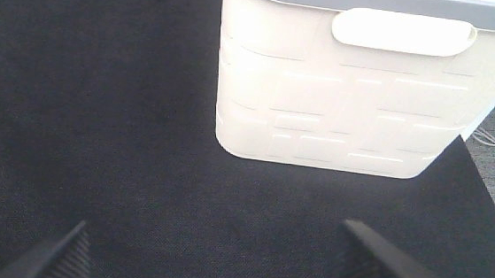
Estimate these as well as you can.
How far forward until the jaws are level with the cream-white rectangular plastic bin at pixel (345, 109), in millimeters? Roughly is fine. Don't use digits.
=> two hundred forty-two millimetres
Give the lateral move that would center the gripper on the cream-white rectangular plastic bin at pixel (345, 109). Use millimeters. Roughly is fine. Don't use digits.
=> right one hundred fourteen millimetres
